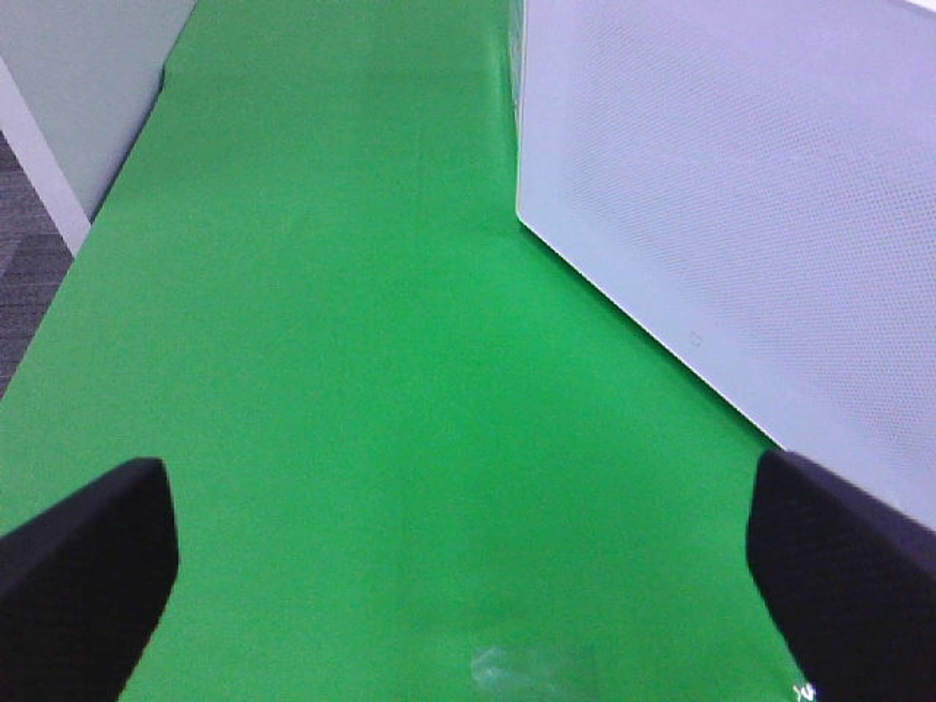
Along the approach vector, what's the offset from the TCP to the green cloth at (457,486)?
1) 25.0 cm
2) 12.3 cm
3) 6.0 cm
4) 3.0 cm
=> 1
